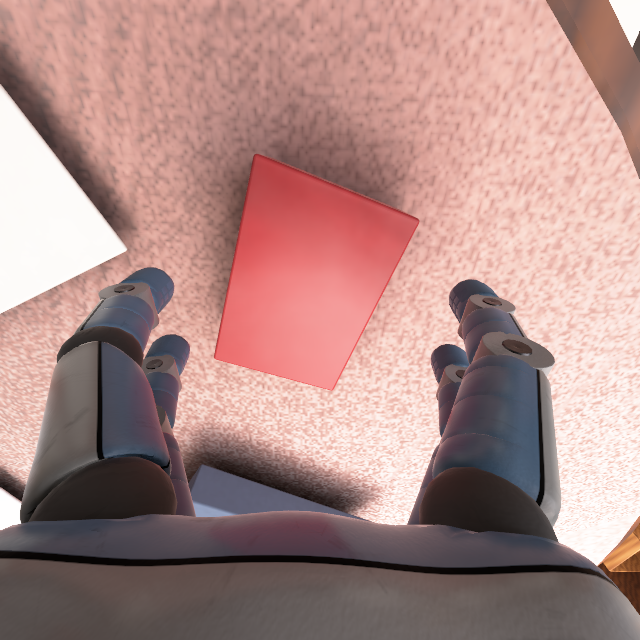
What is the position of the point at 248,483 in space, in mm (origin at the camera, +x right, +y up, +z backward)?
(-75, -171, -276)

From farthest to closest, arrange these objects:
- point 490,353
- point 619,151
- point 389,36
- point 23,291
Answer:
point 23,291 > point 619,151 > point 389,36 > point 490,353

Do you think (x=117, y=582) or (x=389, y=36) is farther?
(x=389, y=36)

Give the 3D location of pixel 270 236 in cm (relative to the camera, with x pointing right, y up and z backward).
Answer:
(-2.7, 4.5, -14.2)

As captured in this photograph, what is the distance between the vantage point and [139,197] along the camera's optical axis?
6.87 inches

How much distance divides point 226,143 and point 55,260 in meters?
0.136

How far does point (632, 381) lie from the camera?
25.0 centimetres

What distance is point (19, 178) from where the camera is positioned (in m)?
0.150

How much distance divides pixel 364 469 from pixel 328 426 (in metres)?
0.089

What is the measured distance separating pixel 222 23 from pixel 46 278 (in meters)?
0.189

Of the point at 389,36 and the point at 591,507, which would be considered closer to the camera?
the point at 389,36

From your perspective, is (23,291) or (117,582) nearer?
(117,582)

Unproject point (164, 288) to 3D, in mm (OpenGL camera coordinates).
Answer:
(-68, 14, -116)

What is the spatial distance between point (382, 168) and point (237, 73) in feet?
0.314

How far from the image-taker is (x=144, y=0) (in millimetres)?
131

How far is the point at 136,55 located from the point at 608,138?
273 millimetres

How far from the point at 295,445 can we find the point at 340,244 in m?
0.244

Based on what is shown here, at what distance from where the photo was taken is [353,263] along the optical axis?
0.491 ft

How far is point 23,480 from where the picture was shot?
336 millimetres

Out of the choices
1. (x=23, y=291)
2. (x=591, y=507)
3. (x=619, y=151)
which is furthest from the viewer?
(x=591, y=507)

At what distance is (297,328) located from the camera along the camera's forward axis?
171 millimetres

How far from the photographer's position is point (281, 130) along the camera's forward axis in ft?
0.513

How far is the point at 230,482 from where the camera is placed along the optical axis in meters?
0.267
